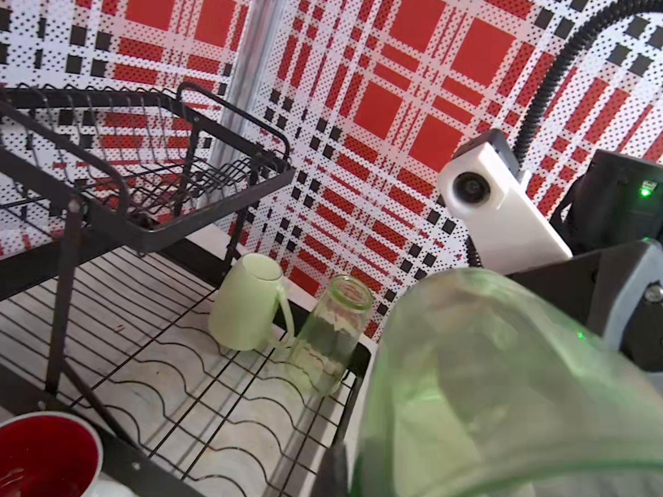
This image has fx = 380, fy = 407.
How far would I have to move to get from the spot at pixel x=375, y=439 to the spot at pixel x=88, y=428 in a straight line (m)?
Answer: Around 0.321 m.
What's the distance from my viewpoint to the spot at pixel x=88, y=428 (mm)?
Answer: It's about 311 mm away.
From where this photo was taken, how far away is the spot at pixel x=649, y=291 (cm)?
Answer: It's roughly 16.0 cm from the lens.
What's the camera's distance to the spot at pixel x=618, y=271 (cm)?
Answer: Estimated at 16.4 cm.
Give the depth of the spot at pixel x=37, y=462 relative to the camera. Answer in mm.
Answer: It's roughly 319 mm from the lens.
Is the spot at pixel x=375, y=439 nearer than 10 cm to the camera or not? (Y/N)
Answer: Y
